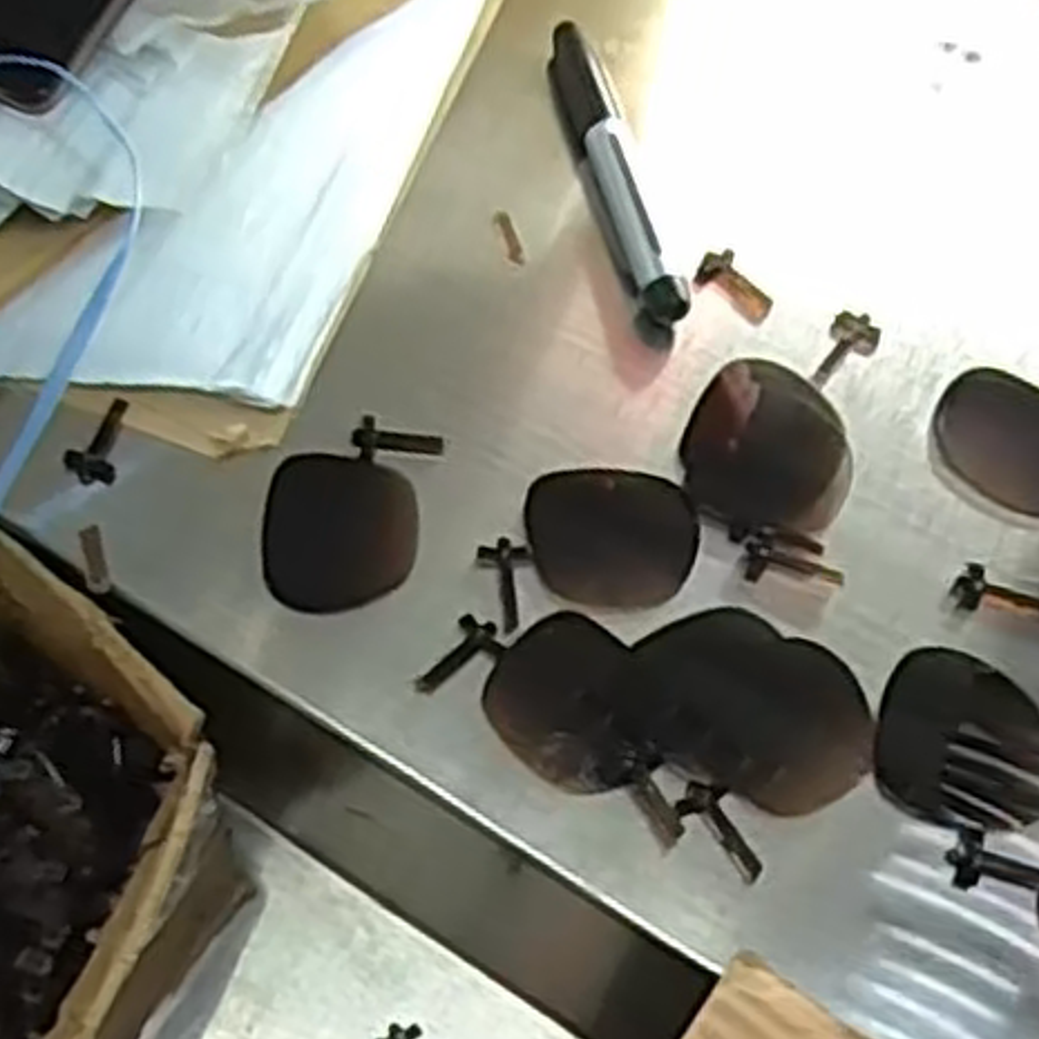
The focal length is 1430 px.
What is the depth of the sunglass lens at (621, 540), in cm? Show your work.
Opposite edges: (524, 540), (700, 540)
True size across the view ≈ 5.5 cm
Size in the image = 700 - 524 = 176 px
Distance = focal length · true size / size in the image = 1430 · 5.5 / 176 = 44.7 cm
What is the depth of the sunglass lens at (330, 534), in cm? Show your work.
Opposite edges: (339, 454), (339, 614)
True size across the view ≈ 5.0 cm
Size in the image = 614 - 454 = 160 px
Distance = focal length · true size / size in the image = 1430 · 5.0 / 160 = 44.7 cm
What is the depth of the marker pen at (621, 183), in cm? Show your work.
Opposite edges: (555, 26), (673, 333)
True size across the view ≈ 11.8 cm
Size in the image = √((673 - 555)² + (333 - 26)²) = 329 px
Distance = focal length · true size / size in the image = 1430 · 11.8 / 329 = 51.3 cm
